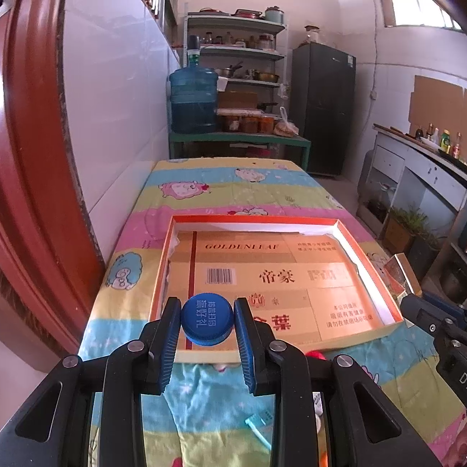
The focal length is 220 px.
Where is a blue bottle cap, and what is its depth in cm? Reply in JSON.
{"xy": [206, 315], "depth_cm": 10.9}
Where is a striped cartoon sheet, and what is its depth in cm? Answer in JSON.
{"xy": [194, 425], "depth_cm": 14.8}
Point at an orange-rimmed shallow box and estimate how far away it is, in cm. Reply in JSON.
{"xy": [305, 278], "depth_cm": 28.3}
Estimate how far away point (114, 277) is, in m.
0.29
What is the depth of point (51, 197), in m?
0.20
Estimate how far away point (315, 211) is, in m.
0.45
